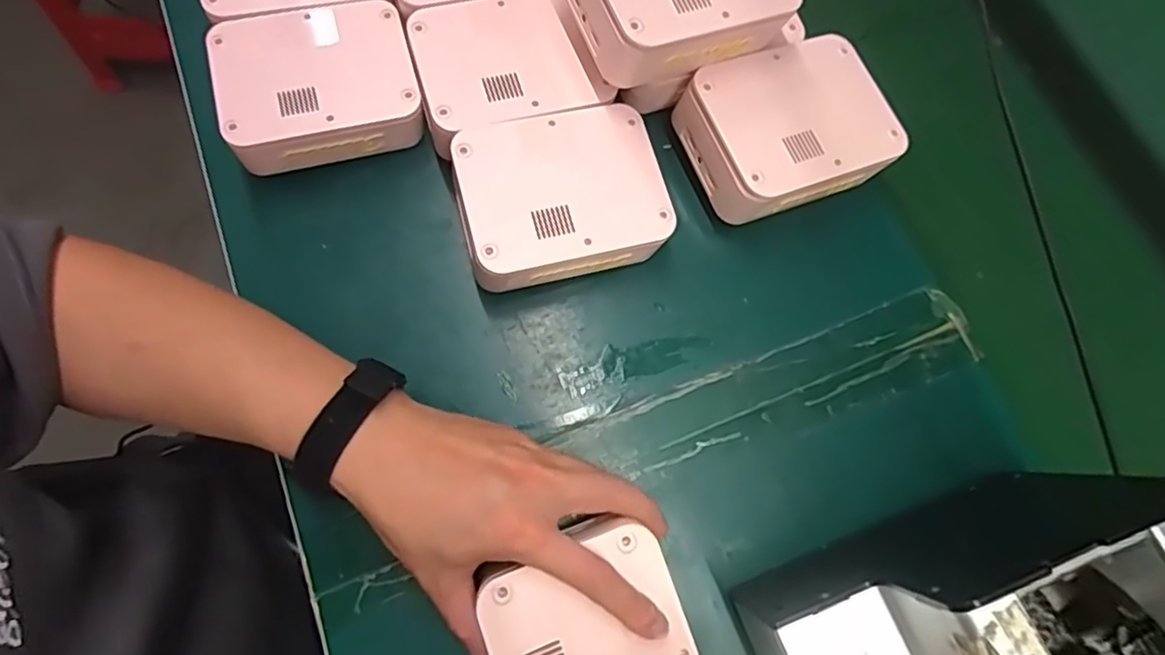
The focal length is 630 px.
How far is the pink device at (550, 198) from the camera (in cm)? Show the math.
Opposite edges: (461, 217), (661, 173)
Real size ~ 13.6 cm
Size in pixels = sqrt((661 - 461)**2 + (217 - 173)**2) = 205 px
Distance = focal length * real size / size in pixels = 630 * 13.6 / 205 = 41.8 cm
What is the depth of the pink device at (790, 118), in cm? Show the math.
Opposite edges: (687, 158), (881, 91)
Real size ~ 14.0 cm
Size in pixels = sqrt((881 - 687)**2 + (158 - 91)**2) = 205 px
Distance = focal length * real size / size in pixels = 630 * 14.0 / 205 = 43.0 cm
